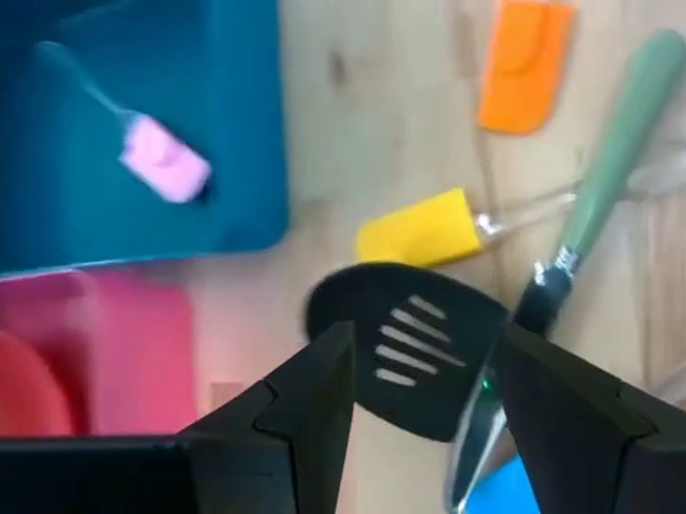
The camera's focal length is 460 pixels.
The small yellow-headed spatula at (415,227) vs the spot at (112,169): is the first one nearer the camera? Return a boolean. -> True
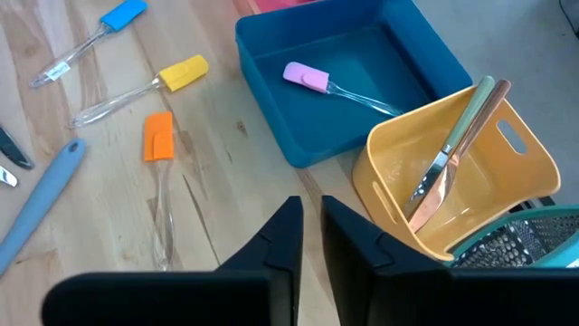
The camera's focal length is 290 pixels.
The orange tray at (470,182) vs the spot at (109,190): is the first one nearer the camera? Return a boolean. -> False
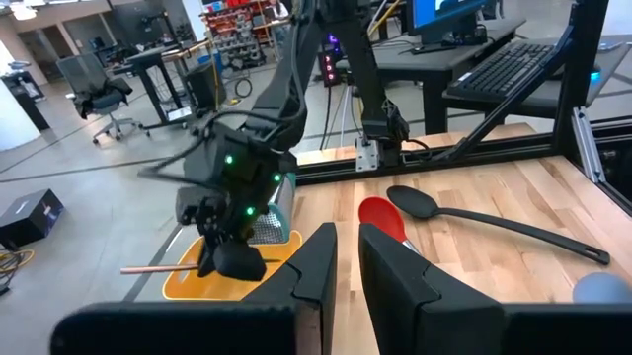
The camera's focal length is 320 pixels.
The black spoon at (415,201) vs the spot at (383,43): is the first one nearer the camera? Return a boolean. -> True
